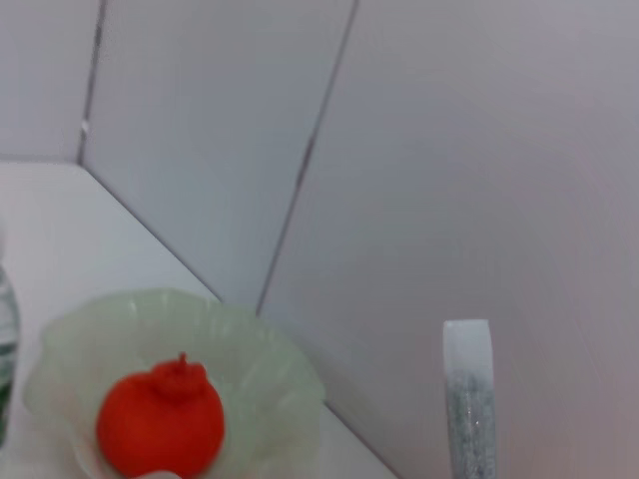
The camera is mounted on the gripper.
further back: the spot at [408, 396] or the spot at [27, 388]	The spot at [408, 396].
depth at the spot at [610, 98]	37.0 cm.
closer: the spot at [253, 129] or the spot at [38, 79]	The spot at [253, 129].
